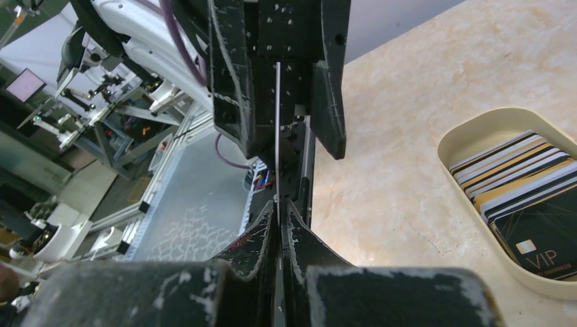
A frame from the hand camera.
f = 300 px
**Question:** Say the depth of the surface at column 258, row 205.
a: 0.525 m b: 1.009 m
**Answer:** a: 0.525 m

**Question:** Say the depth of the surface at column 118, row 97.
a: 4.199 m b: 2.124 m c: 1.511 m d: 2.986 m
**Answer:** d: 2.986 m

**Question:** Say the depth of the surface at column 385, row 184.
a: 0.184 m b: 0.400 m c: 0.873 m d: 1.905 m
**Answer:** b: 0.400 m

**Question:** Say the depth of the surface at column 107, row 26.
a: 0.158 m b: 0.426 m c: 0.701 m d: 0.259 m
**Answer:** b: 0.426 m

